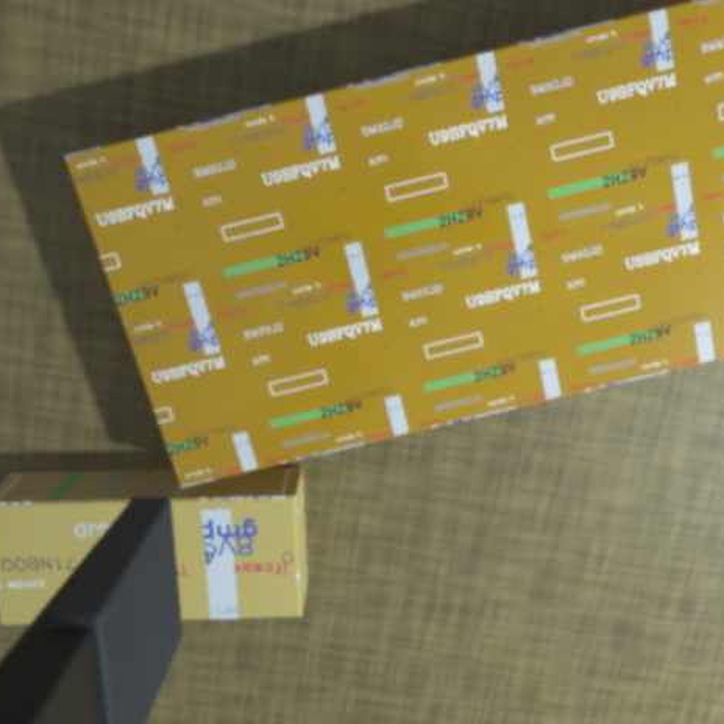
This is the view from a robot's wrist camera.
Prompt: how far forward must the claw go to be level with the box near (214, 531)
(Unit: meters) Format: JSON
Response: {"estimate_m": 0.146}

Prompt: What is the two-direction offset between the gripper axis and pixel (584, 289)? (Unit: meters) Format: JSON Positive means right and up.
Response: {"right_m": 0.051, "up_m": 0.011}

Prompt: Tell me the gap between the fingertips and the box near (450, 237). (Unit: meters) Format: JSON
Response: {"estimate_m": 0.150}

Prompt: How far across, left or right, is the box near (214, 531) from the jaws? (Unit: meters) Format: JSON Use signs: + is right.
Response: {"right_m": -0.073}

